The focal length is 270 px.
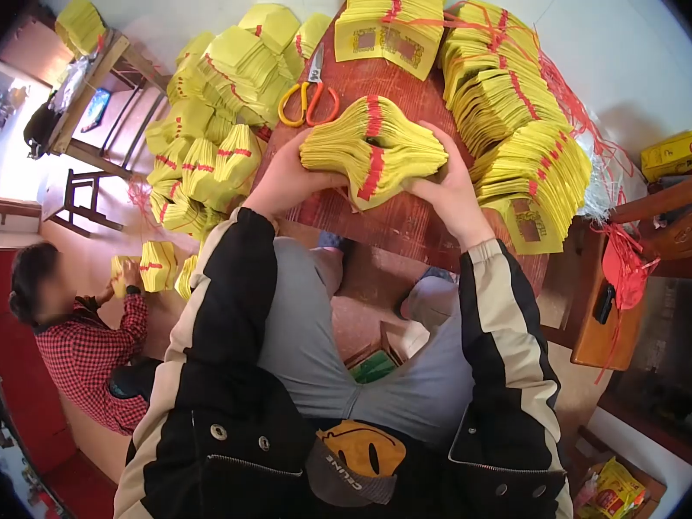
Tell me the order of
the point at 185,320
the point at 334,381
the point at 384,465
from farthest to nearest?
1. the point at 334,381
2. the point at 185,320
3. the point at 384,465

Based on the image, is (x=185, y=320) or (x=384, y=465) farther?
(x=185, y=320)

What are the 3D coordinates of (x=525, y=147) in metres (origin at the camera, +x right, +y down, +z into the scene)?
(0.271, -0.170, 0.308)

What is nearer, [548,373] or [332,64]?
[548,373]

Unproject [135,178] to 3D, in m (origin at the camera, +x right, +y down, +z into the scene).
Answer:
(-1.009, -0.392, 0.924)

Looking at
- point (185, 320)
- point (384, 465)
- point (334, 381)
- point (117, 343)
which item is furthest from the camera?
point (117, 343)

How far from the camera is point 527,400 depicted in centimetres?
21.8

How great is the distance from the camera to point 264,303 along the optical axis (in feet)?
1.122

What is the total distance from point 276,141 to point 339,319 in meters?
0.649

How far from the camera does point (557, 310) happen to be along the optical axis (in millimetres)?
899

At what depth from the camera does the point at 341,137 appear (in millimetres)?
318

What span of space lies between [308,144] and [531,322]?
1.204 feet

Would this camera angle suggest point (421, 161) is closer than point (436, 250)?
Yes

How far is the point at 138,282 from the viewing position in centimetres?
83.4

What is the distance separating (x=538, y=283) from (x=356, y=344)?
2.127 feet

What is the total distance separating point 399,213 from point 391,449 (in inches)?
14.46

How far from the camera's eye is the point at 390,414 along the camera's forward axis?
39.7 centimetres

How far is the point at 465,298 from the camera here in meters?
0.318

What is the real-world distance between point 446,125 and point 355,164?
25.9 cm

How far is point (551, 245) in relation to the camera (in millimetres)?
335

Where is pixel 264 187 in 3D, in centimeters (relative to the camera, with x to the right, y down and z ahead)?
(-11.2, -9.9, 34.4)

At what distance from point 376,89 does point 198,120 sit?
658 mm

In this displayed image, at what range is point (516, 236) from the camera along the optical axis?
420mm
